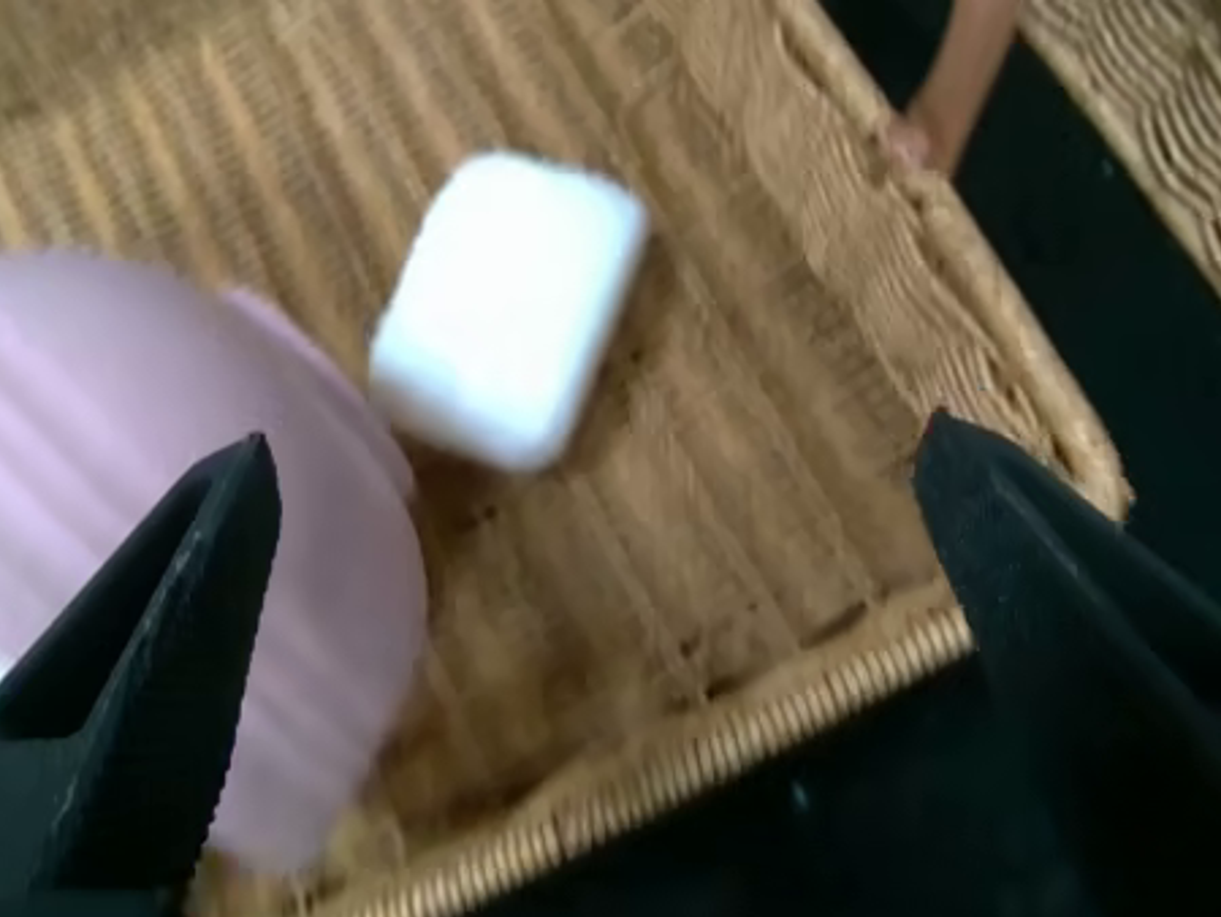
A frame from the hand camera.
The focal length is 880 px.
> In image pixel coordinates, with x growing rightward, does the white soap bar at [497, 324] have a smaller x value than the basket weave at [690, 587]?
Yes.
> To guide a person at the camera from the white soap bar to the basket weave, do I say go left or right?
Right.
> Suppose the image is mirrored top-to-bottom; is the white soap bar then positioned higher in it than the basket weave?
No.
